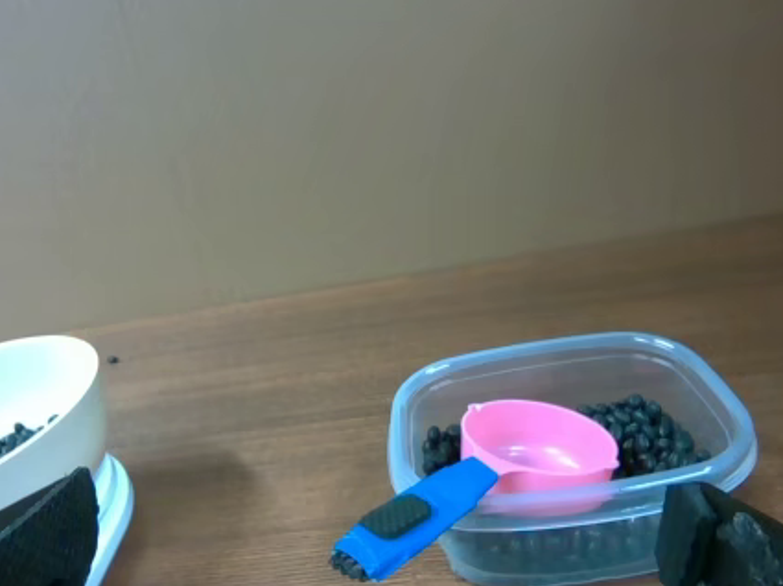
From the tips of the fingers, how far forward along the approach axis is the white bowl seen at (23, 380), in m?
Looks like 0.266 m.
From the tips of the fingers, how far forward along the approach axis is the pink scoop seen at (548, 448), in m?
Looks like 0.170 m.
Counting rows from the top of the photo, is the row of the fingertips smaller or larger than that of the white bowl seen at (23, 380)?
The row number is larger for the fingertips.
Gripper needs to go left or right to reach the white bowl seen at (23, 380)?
The white bowl seen at (23, 380)? left.
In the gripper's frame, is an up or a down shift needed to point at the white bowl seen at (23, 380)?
It's down in the gripper's frame.
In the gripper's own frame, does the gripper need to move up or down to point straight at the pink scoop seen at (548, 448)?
Move down.
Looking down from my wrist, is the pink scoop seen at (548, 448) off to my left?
No
